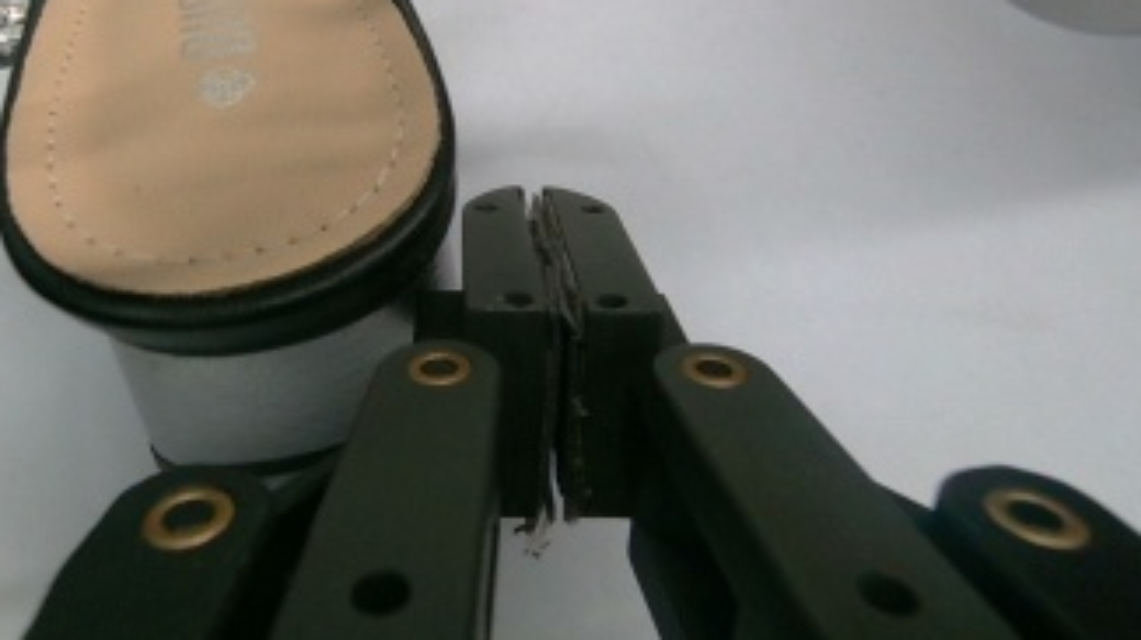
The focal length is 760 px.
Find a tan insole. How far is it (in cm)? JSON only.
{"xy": [222, 138], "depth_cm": 8.7}
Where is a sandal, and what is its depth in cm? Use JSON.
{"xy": [222, 190], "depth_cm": 8.2}
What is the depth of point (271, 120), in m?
0.09
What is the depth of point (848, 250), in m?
0.14
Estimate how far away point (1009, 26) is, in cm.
17.9
